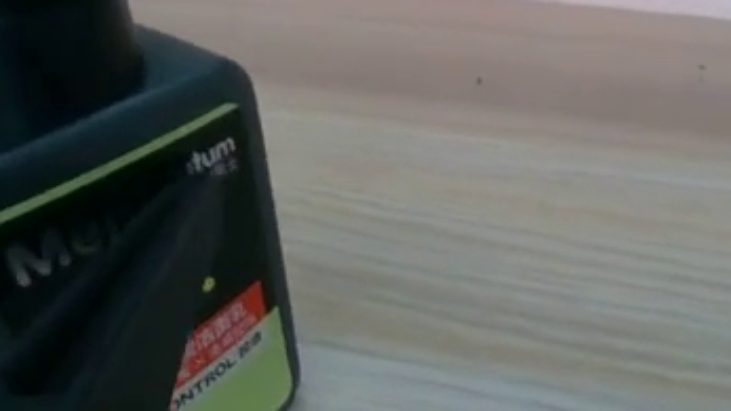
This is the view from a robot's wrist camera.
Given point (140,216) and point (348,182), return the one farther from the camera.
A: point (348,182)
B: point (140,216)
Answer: A
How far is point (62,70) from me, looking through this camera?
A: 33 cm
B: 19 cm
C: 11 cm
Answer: C
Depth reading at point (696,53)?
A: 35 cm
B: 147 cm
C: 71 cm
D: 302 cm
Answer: A
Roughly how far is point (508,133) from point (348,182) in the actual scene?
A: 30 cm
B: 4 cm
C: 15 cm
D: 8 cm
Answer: D
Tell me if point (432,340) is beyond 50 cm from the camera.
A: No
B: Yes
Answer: A
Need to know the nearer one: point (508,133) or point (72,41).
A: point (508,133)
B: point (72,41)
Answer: B
